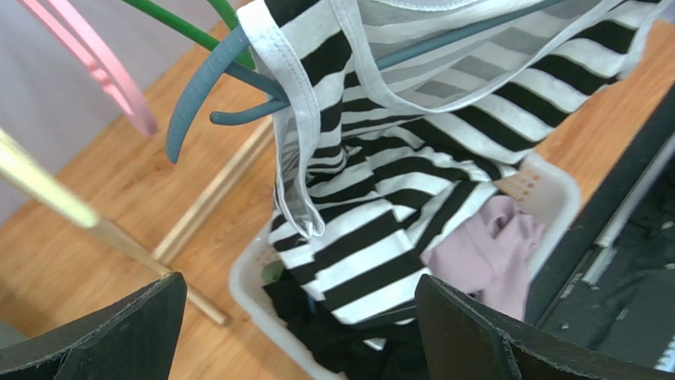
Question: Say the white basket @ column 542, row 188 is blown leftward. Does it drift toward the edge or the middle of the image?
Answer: the middle

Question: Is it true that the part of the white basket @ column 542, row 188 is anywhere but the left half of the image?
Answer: yes

